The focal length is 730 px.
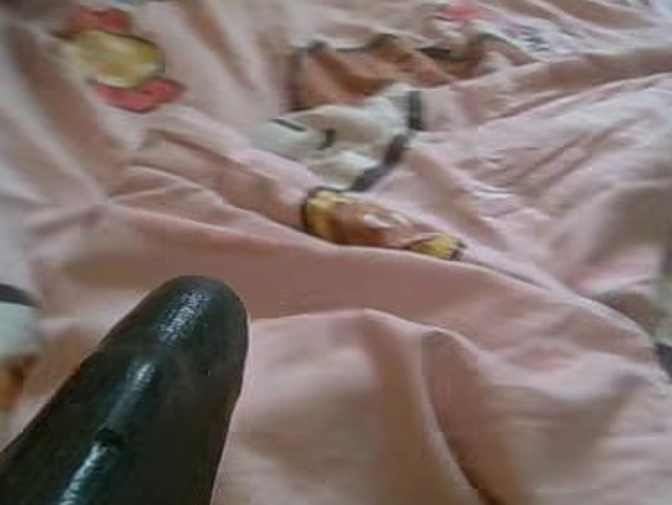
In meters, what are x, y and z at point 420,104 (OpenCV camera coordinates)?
(0.053, -0.092, 0.448)

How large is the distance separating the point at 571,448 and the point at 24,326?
214mm

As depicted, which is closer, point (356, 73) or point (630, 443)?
point (630, 443)

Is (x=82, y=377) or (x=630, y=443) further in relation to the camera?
(x=630, y=443)

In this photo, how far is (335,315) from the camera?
0.791 ft

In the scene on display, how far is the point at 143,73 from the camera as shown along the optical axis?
1.644 ft

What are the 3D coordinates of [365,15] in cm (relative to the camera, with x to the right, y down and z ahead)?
(2.5, -19.4, 59.7)

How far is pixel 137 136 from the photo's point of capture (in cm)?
43.2

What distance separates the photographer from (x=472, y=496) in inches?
7.53

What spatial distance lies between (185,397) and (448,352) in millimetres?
141

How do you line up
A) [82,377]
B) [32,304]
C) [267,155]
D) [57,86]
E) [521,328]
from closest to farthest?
1. [82,377]
2. [521,328]
3. [32,304]
4. [267,155]
5. [57,86]

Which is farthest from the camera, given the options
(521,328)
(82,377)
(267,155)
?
(267,155)

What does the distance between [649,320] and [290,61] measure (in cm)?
31.5

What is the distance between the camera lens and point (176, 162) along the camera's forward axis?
0.345m

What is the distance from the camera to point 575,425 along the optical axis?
0.658 ft

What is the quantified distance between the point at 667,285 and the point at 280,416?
25.1 centimetres

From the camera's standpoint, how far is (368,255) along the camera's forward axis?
0.917ft

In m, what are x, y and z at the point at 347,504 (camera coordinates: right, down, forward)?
(0.003, 0.069, 0.192)

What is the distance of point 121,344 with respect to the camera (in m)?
0.080

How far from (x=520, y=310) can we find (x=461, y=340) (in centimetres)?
5.3

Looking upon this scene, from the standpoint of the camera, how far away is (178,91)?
486 mm

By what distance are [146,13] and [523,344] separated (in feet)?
1.455

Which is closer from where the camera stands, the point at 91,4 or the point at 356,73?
the point at 356,73
